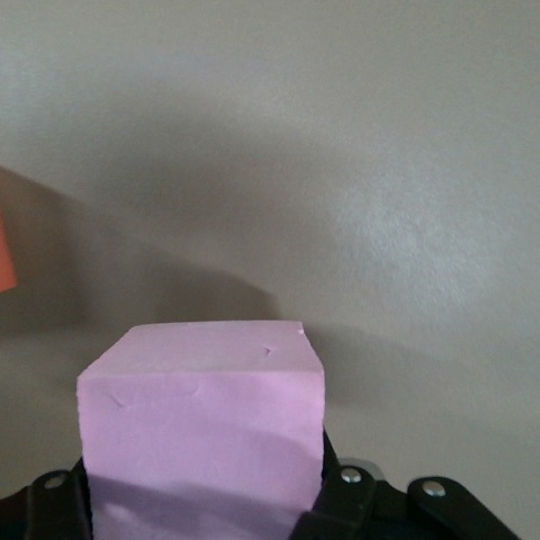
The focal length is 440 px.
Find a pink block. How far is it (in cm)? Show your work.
Pixel: (200, 413)
Endpoints: (81, 430), (322, 430)
Apparent size = 322 - 81 = 241 px
Real size ~ 6.2 cm
Depth = focal length * real size / apparent size = 440 * 6.2 / 241 = 11.3 cm
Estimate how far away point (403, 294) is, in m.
0.192
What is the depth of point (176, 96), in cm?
18.7
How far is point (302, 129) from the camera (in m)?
0.185
